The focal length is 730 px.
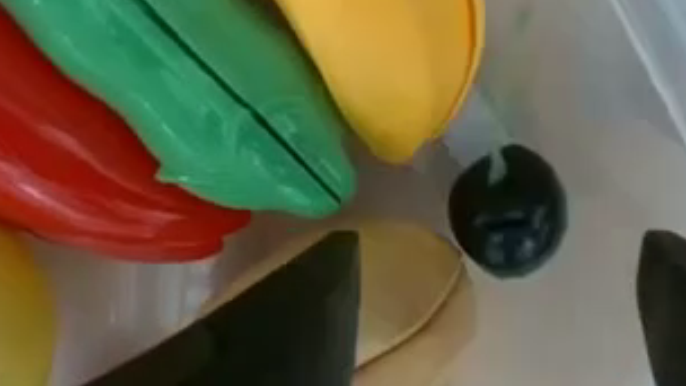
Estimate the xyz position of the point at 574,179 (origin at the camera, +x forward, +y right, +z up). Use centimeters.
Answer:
(15.6, 5.1, 0.3)

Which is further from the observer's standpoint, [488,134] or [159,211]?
[488,134]

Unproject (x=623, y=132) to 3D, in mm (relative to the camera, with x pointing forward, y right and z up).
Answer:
(152, 61, 13)

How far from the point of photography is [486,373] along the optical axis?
0.559ft

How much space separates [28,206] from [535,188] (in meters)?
0.086

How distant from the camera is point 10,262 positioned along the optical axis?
0.132m

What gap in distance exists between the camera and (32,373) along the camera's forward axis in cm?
13.7

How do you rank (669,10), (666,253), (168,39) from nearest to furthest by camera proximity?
(666,253) → (168,39) → (669,10)

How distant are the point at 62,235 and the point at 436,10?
0.238ft

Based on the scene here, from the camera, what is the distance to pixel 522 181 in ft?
0.432

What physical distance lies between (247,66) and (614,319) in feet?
0.344

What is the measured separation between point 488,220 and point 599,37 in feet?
0.158

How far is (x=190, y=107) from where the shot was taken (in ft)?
0.381

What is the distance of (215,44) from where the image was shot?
0.116 meters

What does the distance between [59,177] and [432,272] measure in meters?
0.063

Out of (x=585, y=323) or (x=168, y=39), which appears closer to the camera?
(x=168, y=39)

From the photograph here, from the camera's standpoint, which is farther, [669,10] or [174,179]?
[669,10]

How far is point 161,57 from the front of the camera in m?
0.114

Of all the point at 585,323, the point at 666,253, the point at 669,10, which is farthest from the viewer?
the point at 585,323

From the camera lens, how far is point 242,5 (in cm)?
11.8

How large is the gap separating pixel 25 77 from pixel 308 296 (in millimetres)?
61

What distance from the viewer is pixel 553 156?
154 millimetres

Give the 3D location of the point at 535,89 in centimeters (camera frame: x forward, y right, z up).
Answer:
(15.0, 4.1, 2.2)
